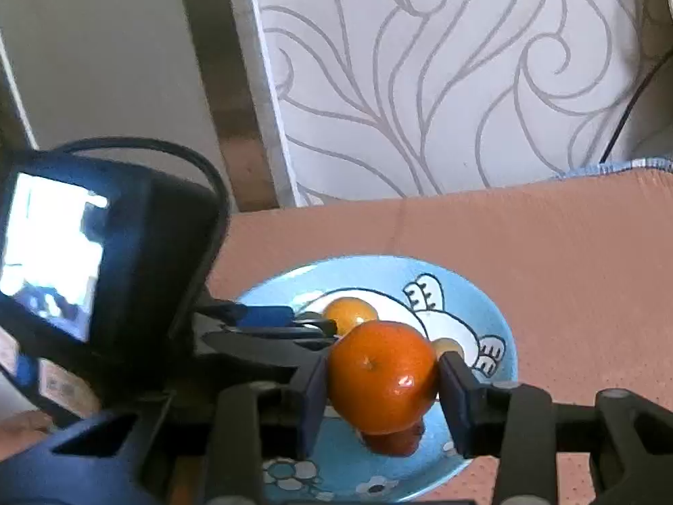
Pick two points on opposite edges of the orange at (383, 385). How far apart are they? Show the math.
Actual span ~ 3.2 cm
Edge pixels: (383, 321), (383, 436)
Apparent span = 436 - 321 = 115 px
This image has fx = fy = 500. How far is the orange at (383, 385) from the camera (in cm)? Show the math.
Depth = focal length * actual span / apparent span = 500 * 3.2 / 115 = 13.9 cm
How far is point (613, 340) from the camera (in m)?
0.318
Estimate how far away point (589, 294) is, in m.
0.362
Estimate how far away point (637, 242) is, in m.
0.406
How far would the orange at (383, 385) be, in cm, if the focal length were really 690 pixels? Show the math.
Depth = focal length * actual span / apparent span = 690 * 3.2 / 115 = 19.2 cm
